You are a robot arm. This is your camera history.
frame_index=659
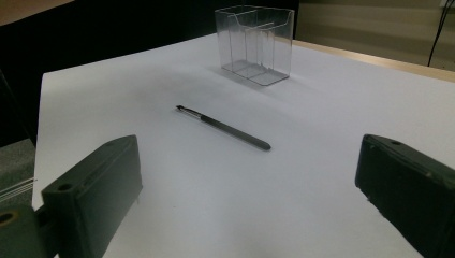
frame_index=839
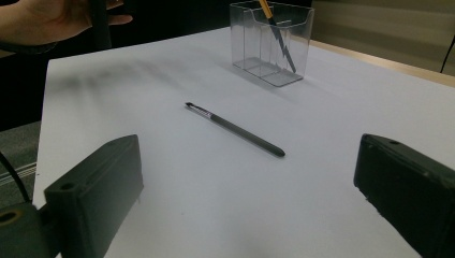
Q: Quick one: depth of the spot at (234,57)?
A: about 0.413m
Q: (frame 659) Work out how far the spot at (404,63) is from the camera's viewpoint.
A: about 0.430m
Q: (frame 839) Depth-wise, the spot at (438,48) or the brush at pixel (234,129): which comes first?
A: the brush at pixel (234,129)
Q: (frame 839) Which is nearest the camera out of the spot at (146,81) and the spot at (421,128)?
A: the spot at (421,128)
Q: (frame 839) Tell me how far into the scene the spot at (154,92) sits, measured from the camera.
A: about 0.352m
